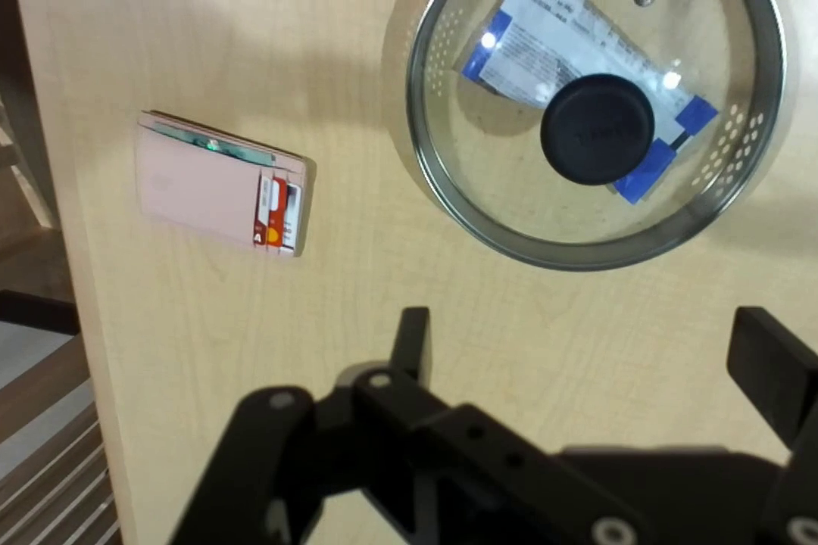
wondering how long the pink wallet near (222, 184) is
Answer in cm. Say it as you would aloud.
Eleven centimetres
